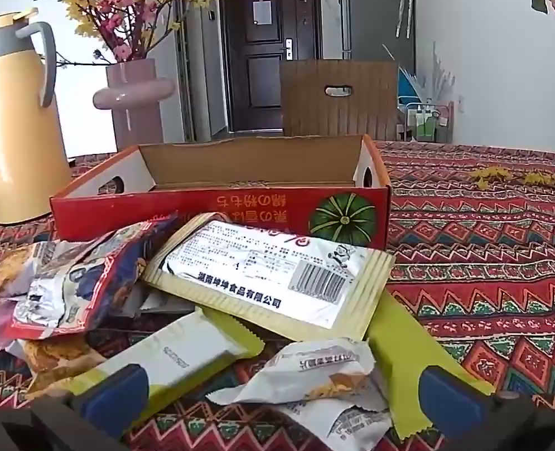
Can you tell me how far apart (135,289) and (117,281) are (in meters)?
0.035

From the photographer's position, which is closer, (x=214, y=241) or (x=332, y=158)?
(x=214, y=241)

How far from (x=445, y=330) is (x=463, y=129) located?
1.894 meters

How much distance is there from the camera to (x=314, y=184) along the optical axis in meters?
0.571

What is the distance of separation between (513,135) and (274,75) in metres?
3.874

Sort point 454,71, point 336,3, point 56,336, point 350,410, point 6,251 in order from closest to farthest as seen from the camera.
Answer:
point 350,410, point 56,336, point 6,251, point 454,71, point 336,3

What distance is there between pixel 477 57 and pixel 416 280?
1.692 meters

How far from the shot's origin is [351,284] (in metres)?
0.256

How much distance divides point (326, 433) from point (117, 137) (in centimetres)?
67.9

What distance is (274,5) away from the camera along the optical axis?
4425 mm

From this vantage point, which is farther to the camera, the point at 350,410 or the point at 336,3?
the point at 336,3

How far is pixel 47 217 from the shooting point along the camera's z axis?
0.543 m

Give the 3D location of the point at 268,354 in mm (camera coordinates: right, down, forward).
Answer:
(-6, 82, 257)

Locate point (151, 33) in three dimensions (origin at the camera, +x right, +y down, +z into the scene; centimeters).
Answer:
(-21.9, -34.2, 65.3)

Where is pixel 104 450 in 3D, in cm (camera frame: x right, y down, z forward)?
(-3.0, 3.8, 5.9)

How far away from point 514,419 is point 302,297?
0.627ft

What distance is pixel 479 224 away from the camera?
1.415ft

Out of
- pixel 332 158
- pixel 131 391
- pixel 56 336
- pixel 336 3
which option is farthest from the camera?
pixel 336 3

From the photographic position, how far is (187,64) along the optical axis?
146.36 inches

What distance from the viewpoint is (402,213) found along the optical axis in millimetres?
468

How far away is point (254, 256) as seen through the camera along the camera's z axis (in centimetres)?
28.0

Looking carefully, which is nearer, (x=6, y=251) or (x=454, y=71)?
(x=6, y=251)

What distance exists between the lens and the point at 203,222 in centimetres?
33.2
